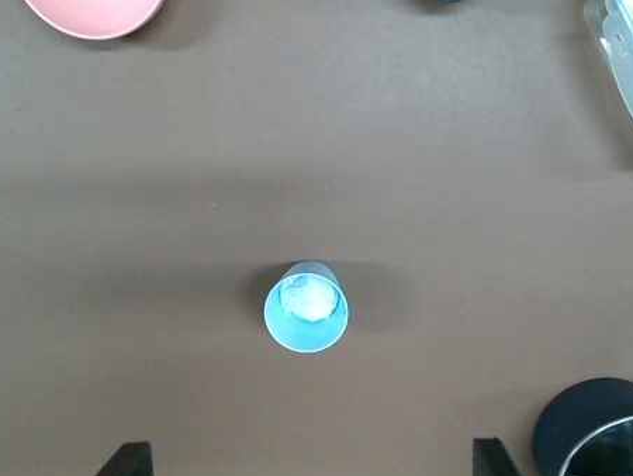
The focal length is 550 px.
The spot at pixel 48,456 lies at roughly 632 millimeters from the camera.
Along the camera's viewing axis, the spot at pixel 238,345 is 591 millimeters out.
The spot at pixel 577,42 appears at a camera distance of 503 millimeters.
The spot at pixel 186,242 appears at a camera distance of 567 millimeters.
